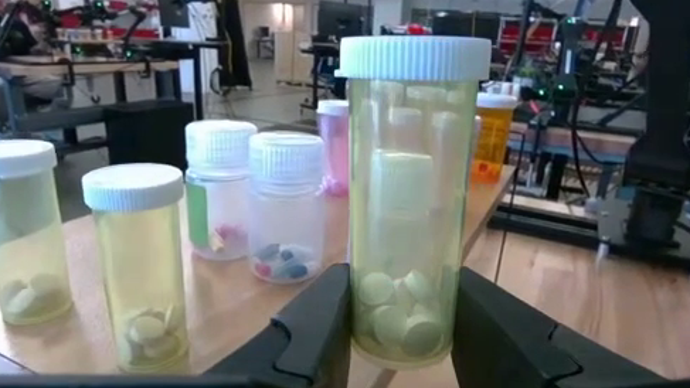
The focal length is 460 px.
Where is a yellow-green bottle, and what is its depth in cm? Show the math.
Position in the image: (411, 204)
Edges: (403, 369), (413, 37)
Span in pixels = √((413 - 403)² + (369 - 37)²) = 332 px
Real span ≈ 6.2 cm
Depth = focal length · real span / span in pixels = 460 · 6.2 / 332 = 8.6 cm
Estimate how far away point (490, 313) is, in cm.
7.9
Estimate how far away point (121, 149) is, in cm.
315.2
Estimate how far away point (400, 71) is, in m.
0.08
